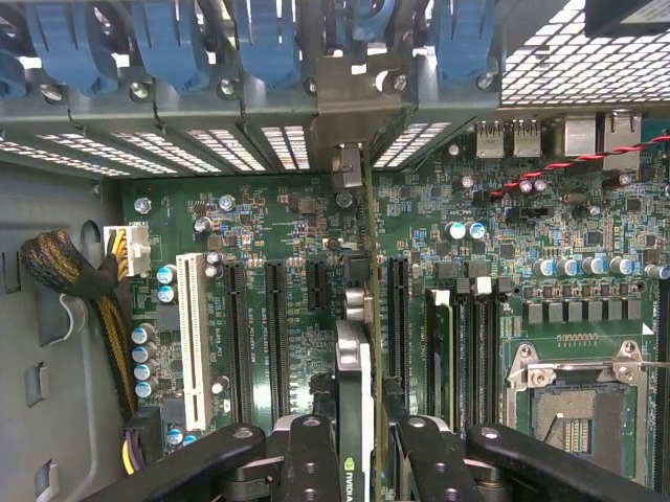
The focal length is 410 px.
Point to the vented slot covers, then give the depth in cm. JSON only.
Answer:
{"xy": [210, 146], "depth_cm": 13.5}

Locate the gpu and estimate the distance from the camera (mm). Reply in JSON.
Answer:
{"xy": [355, 357], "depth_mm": 135}

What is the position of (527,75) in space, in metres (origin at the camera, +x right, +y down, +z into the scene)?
(0.065, -0.060, 0.137)

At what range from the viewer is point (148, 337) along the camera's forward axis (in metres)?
0.202

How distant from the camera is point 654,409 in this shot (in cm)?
22.0

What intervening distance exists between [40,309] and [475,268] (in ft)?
0.621

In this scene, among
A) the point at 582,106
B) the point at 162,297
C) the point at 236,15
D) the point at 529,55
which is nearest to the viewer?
the point at 236,15

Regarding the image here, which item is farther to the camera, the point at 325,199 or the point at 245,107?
the point at 325,199

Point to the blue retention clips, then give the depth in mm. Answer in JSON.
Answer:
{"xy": [267, 43], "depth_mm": 84}

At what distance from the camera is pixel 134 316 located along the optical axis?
0.207 meters

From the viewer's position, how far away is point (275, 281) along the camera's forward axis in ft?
0.677

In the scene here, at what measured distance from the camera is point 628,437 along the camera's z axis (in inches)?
8.61

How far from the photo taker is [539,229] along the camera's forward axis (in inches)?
8.29

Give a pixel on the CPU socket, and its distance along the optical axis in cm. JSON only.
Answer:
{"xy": [571, 402], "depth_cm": 21.5}

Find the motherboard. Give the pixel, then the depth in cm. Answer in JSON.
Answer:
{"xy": [263, 220], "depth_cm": 20.7}

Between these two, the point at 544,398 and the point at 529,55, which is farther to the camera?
the point at 544,398

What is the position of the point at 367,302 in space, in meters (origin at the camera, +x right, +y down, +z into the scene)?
(0.012, 0.017, 0.148)

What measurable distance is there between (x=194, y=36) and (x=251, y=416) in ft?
0.596

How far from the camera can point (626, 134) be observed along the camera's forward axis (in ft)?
0.591

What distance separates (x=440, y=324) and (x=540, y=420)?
82 millimetres

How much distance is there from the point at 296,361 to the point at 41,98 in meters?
0.156

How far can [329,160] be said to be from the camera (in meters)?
0.167
